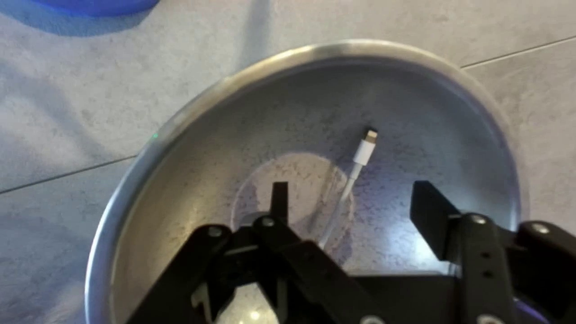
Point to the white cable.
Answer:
(364, 153)

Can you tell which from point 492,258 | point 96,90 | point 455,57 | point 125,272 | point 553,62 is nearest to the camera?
point 492,258

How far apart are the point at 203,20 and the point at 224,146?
0.066m

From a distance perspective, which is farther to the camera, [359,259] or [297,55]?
[359,259]

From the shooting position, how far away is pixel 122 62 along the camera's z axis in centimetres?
16.6

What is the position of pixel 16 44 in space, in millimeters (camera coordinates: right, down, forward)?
(-125, -55, 151)

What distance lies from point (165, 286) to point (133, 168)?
0.040m

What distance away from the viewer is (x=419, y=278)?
9.4cm

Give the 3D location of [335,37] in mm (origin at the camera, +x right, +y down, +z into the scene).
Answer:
(27, -75, 196)

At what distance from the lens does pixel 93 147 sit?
0.566 feet

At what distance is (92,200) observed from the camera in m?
0.180

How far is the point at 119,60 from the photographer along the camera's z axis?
16.5 centimetres

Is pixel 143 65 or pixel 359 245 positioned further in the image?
pixel 359 245

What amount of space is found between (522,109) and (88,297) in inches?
11.77

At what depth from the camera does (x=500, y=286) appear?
0.266 feet

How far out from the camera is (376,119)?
0.193m

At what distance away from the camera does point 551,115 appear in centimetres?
26.6

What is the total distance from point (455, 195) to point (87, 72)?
0.692ft
